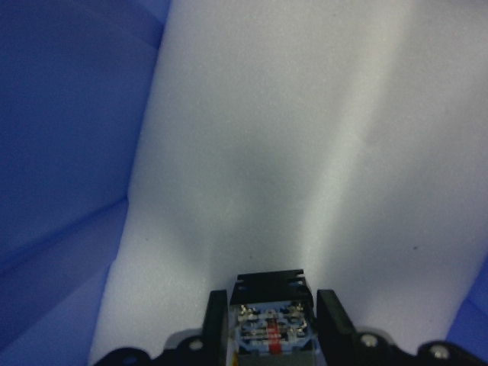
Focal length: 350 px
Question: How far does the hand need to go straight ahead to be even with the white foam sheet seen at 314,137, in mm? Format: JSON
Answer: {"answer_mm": 16}

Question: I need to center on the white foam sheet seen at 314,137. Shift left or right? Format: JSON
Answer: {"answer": "right"}

